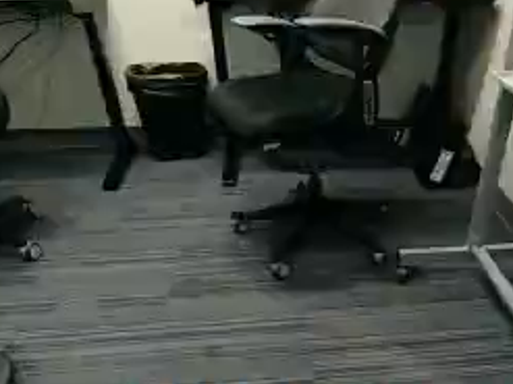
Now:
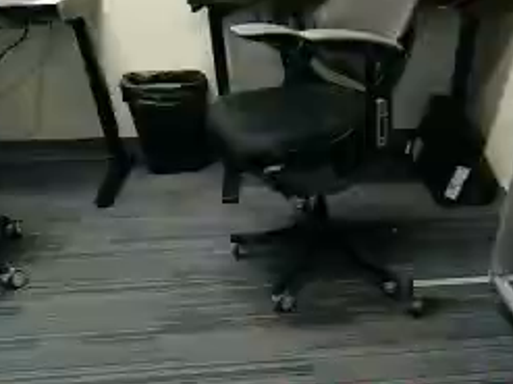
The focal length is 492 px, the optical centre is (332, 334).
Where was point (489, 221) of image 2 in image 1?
[468, 198]
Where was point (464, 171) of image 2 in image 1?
[448, 154]
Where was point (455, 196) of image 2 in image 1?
[440, 179]
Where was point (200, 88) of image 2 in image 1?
[200, 79]
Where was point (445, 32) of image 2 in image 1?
[430, 26]
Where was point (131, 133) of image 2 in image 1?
[135, 122]
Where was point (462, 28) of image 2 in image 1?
[446, 23]
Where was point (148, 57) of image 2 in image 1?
[150, 51]
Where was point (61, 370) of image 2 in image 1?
[79, 329]
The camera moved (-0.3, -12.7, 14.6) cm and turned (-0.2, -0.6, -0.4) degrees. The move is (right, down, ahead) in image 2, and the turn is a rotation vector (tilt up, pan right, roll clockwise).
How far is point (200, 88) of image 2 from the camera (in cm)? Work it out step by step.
In image 1: (200, 79)
Lens distortion: small
Corrected for the turn = (200, 79) rotated by (0.2, 0.6, 0.4) degrees = (207, 77)
Parallax in y = 77 - 88 = -11 px
Pixels from centre = 77 - 334 = -257 px
Depth = (focal length * move down - pixels from centre * move ahead) / parallax = (492 * (-12.7) - (-257) * 14.6) / (-11) = (-6248.4 - (-3752.2)) / (-11) = -2496.2 / (-11) = 226.9 cm
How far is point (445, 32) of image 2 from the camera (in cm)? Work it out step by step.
In image 1: (430, 26)
Lens distortion: small
Corrected for the turn = (430, 26) rotated by (0.2, 0.6, 0.4) degrees = (438, 24)
Parallax in y = 24 - 32 = -8 px, too small to triangulate
Depth ≈ 227.4 cm
